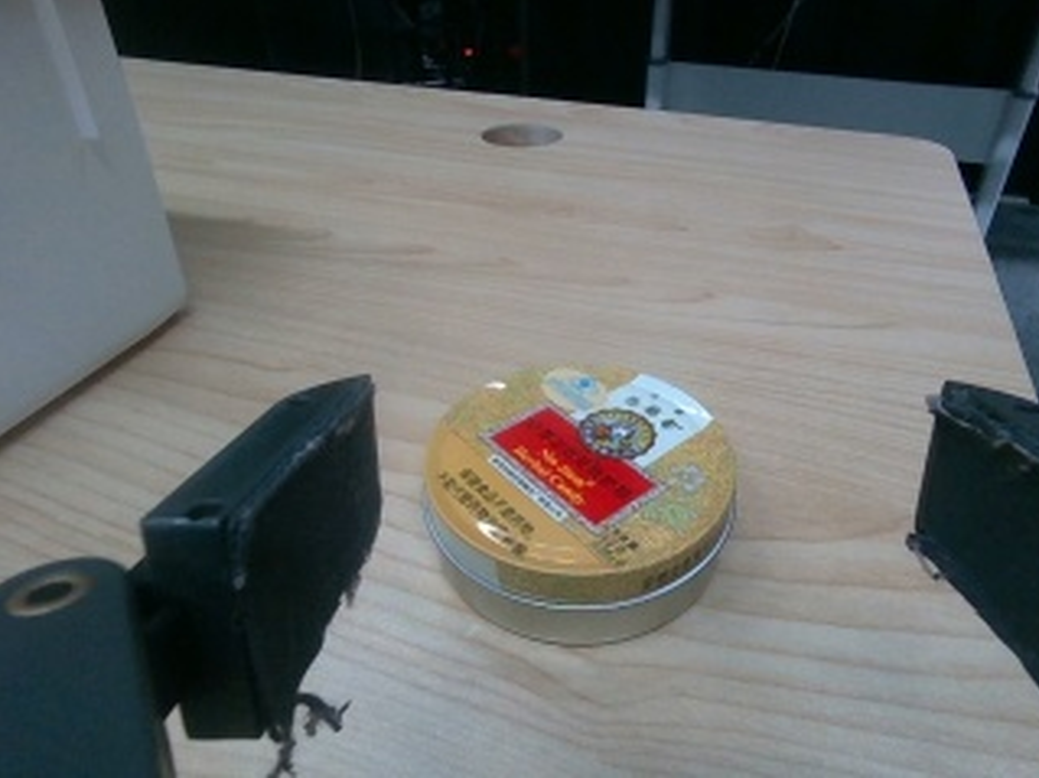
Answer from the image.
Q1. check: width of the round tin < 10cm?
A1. Yes.

